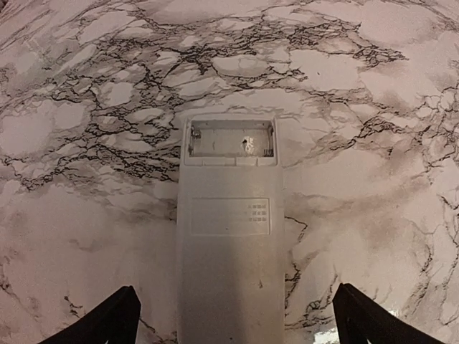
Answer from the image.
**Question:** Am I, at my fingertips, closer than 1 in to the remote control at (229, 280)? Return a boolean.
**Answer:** True

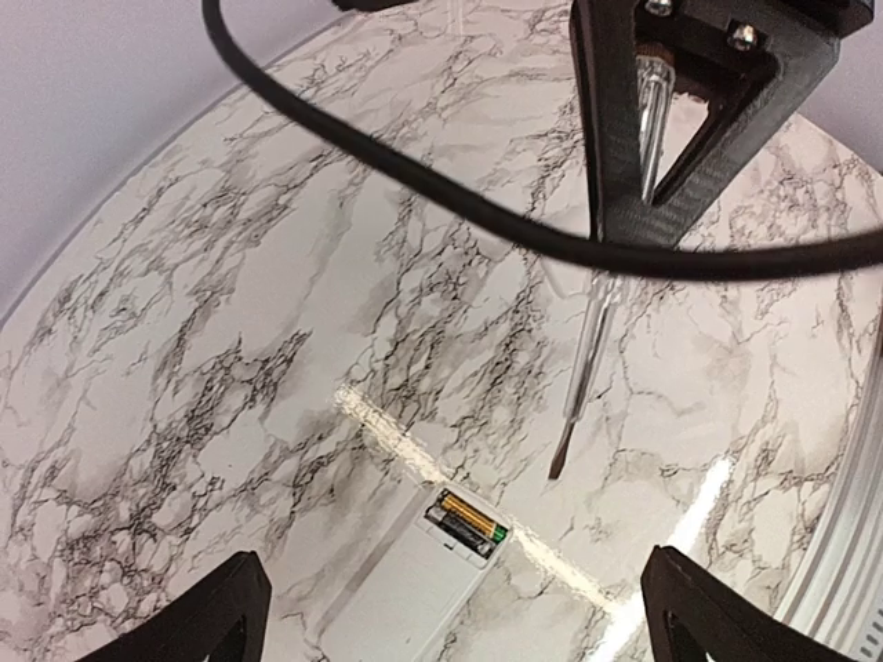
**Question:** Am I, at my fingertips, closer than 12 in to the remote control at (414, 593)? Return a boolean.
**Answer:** True

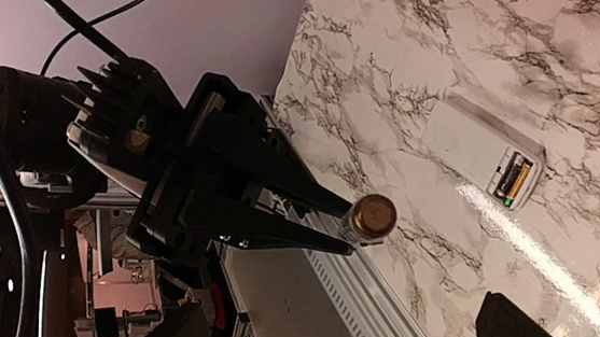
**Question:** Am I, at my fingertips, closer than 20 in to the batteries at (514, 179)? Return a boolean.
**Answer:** True

